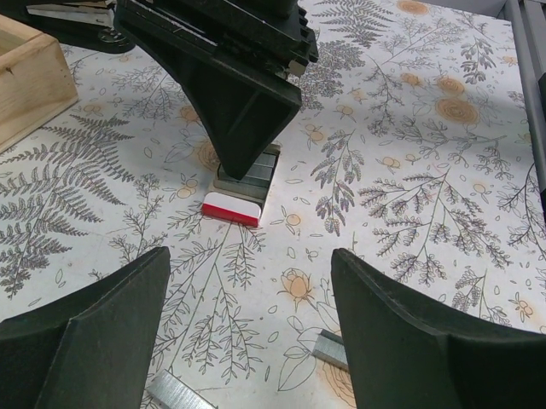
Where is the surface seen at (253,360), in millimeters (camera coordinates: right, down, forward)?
(-10, 80, 186)

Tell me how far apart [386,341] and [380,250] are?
15.2 centimetres

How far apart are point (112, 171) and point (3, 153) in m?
0.082

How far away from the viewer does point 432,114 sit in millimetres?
336

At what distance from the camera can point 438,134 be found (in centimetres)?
31.9

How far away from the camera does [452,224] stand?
25.7 centimetres

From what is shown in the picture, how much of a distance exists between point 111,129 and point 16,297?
5.62 inches

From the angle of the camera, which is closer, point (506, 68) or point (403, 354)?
point (403, 354)

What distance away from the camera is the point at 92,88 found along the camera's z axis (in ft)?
1.027

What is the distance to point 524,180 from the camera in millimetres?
292

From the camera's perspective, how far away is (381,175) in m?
0.279

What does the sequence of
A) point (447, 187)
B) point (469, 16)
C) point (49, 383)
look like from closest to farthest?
1. point (49, 383)
2. point (447, 187)
3. point (469, 16)

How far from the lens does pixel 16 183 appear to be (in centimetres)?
24.1

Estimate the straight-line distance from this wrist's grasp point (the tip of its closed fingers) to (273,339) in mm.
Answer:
69

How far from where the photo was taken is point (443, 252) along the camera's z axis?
0.241m

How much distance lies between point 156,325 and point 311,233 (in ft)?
0.429

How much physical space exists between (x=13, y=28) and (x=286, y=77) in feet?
0.712

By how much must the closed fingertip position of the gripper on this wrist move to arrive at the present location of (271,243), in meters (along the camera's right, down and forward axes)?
(0.008, 0.004, 0.083)

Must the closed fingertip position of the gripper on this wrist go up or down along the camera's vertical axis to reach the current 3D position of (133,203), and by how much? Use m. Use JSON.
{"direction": "up", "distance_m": 0.021}

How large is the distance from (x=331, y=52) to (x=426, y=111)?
4.68 inches

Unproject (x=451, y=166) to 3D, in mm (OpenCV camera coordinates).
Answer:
(141, -30, 294)

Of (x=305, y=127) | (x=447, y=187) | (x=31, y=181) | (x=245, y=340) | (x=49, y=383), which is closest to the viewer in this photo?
(x=49, y=383)

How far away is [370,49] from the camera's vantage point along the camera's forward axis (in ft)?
1.307

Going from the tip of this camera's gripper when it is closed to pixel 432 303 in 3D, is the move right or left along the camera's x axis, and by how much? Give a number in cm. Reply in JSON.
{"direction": "right", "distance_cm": 4.8}

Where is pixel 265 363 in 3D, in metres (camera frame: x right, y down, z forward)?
(-0.004, 0.081, 0.186)

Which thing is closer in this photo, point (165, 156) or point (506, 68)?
point (165, 156)

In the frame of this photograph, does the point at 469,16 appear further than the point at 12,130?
Yes
